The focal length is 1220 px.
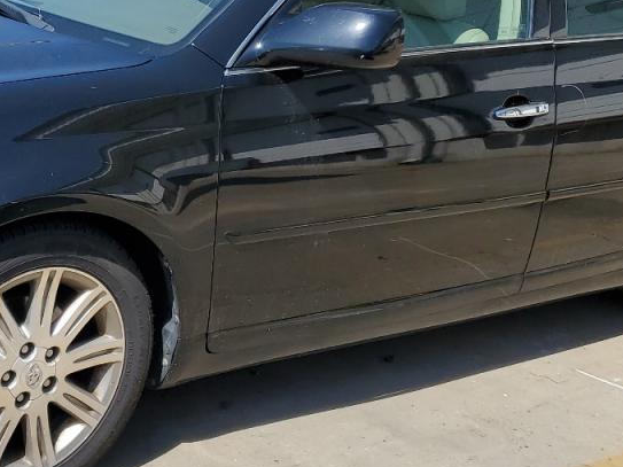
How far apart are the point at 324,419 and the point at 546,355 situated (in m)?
1.14

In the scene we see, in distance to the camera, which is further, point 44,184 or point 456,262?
point 456,262

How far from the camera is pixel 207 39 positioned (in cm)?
310

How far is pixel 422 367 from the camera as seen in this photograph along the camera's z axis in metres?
4.28

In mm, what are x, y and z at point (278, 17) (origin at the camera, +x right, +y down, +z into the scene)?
(-86, -567, 3192)

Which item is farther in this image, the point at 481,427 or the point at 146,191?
the point at 481,427

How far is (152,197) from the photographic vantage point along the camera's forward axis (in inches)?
114

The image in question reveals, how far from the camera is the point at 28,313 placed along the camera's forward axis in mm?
2817

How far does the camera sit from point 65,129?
9.06ft

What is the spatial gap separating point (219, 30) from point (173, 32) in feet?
0.41

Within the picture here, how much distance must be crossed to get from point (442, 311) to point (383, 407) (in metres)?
0.36

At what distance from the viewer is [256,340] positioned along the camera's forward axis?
334 centimetres

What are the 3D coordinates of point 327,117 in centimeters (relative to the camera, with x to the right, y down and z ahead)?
(4, -31, 325)

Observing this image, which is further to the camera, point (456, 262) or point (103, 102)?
point (456, 262)

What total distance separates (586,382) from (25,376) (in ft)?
7.30

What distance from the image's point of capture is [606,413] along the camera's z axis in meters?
4.17

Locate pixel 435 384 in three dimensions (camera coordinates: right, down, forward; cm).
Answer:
(40, 49, 416)

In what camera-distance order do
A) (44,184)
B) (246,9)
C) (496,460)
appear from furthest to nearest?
(496,460) > (246,9) > (44,184)

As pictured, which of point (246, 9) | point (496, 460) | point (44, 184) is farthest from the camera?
point (496, 460)

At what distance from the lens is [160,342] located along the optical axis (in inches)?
125

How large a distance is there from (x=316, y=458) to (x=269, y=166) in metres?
0.91

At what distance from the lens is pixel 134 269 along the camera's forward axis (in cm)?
299

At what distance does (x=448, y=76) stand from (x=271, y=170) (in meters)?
0.71
